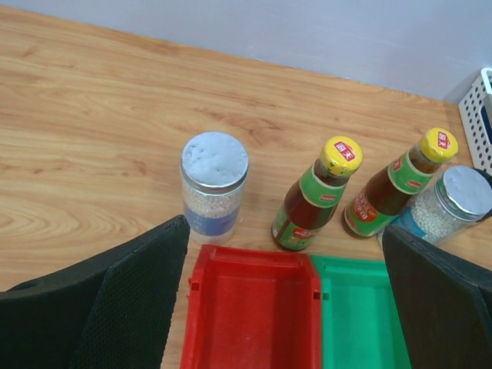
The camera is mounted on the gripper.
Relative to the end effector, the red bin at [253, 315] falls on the left.
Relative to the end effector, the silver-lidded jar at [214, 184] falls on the left.
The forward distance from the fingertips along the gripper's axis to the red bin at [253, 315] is 4.5cm.
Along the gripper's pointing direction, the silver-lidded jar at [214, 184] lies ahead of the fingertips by 9.2cm.
